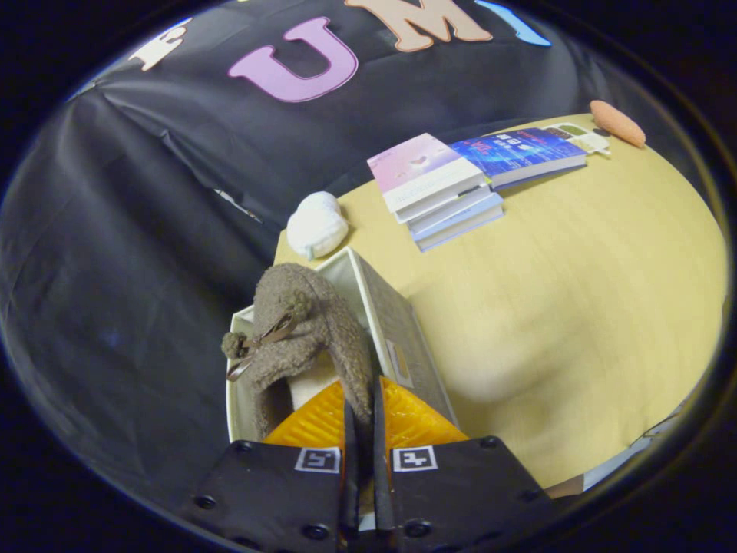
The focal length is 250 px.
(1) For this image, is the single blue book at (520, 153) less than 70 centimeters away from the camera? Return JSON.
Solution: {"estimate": true}
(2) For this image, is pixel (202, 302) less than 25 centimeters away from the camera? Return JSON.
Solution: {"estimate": false}
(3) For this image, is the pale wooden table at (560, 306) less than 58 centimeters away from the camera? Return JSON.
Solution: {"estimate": true}
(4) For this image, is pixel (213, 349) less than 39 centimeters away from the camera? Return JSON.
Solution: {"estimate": false}
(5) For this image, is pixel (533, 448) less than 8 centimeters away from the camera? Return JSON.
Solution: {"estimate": false}
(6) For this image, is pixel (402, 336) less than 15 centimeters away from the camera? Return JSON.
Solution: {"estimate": false}
